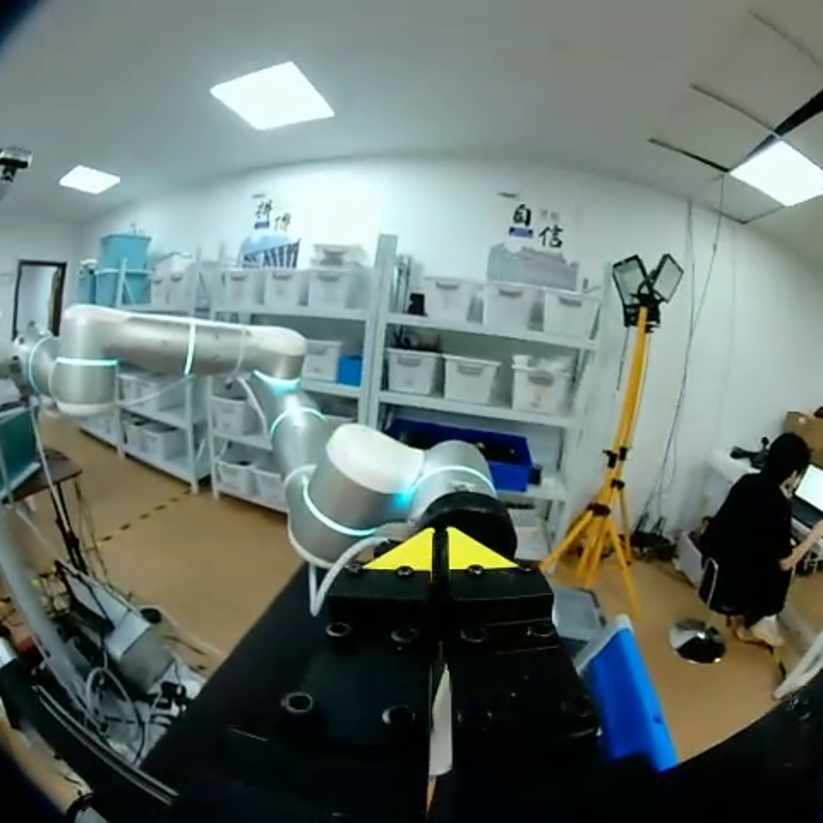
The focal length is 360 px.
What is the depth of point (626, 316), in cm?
193.5
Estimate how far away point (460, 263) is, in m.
2.266
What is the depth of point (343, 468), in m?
0.361
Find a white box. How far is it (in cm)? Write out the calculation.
Location: (467, 376)
Opposite edges: (445, 376), (492, 383)
Apparent span = √((492 − 445)² + (383 − 376)²) = 48 px
True span ≈ 24.8 cm
Depth = focal length × true span ÷ apparent span = 360 × 24.8 ÷ 48 = 186.0 cm
